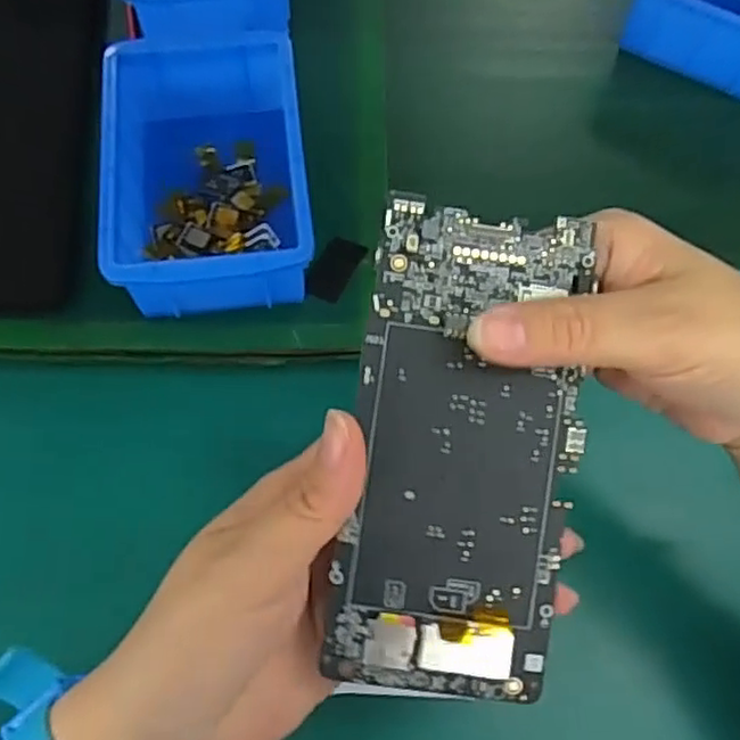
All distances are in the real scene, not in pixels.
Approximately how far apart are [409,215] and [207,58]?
22.4 cm

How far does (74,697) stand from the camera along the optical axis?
23.5cm

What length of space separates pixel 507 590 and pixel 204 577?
9.6 cm

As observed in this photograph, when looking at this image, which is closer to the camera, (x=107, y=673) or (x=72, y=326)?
(x=107, y=673)

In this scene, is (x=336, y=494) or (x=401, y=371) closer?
(x=336, y=494)

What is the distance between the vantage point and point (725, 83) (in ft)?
1.604

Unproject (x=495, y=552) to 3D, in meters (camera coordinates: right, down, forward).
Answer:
(0.041, 0.059, 0.242)

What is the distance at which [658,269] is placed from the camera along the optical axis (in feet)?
0.781

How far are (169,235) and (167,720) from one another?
0.256 metres

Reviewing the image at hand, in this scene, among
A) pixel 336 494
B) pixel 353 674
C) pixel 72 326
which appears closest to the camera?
pixel 336 494

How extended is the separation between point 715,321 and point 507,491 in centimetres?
8.2

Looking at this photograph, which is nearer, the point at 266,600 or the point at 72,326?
the point at 266,600

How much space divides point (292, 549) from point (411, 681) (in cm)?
6.2

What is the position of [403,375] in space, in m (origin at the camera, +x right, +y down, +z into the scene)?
(0.011, 0.002, 0.241)

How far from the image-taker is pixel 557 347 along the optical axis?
227 millimetres

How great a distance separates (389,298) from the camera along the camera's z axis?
24.1cm

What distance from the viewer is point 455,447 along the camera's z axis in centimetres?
24.1

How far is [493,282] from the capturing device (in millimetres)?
242

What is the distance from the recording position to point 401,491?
9.45 inches

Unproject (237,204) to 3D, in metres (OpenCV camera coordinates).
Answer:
(-0.073, -0.091, 0.410)

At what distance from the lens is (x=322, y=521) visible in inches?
8.52

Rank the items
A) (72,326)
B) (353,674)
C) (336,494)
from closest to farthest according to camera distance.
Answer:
(336,494) < (353,674) < (72,326)

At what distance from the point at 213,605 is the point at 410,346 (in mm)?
99
